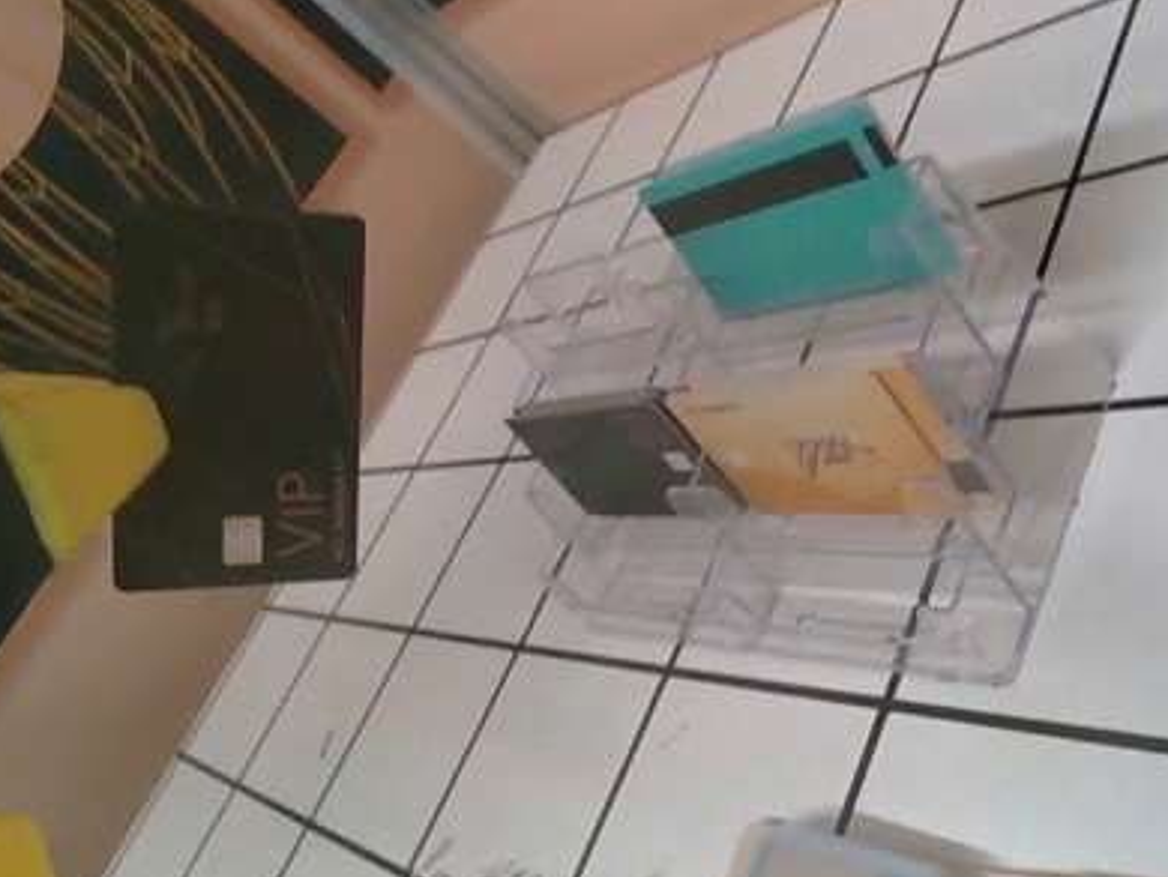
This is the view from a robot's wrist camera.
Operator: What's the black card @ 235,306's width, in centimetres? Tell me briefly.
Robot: Looks like 4.3cm.
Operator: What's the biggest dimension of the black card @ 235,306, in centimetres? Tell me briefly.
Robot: around 8.2cm
